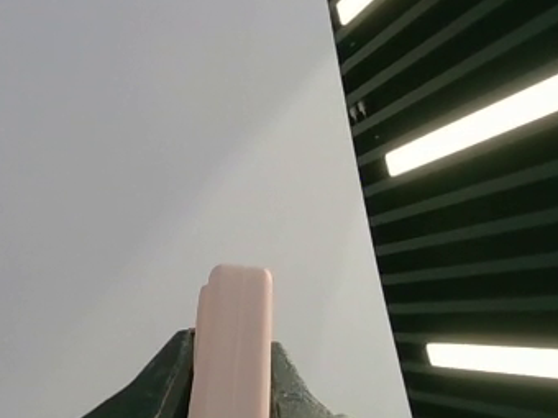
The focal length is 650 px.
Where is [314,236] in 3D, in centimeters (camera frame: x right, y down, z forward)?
(5.5, 4.5, 102.2)

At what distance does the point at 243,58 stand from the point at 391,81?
84.43 inches

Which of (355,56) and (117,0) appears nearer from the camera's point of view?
(117,0)

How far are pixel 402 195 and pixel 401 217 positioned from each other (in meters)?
0.103

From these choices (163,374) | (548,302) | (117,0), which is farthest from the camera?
(548,302)

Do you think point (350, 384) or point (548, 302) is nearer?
point (350, 384)

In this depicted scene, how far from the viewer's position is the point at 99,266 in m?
0.876

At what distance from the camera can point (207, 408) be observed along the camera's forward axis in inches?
3.78

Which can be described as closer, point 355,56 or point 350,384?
point 350,384

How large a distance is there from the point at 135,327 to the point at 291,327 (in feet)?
0.790

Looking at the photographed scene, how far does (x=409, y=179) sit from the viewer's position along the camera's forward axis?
3053mm

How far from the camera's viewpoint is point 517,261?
8.264 feet

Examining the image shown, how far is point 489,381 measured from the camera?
111.43 inches

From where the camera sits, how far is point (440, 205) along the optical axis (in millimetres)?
2851

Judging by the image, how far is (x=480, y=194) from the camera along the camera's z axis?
8.534 feet

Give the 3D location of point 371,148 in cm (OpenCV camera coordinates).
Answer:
(46.6, -30.0, 333.3)

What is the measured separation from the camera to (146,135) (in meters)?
0.935

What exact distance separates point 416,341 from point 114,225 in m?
2.617

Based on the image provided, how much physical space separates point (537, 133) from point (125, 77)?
1788mm

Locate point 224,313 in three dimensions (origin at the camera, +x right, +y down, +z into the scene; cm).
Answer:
(-1.0, 1.9, 11.3)

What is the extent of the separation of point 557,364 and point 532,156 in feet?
2.576

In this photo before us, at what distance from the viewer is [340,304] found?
1.023 m

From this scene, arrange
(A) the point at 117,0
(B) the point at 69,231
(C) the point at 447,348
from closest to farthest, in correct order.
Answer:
(B) the point at 69,231
(A) the point at 117,0
(C) the point at 447,348
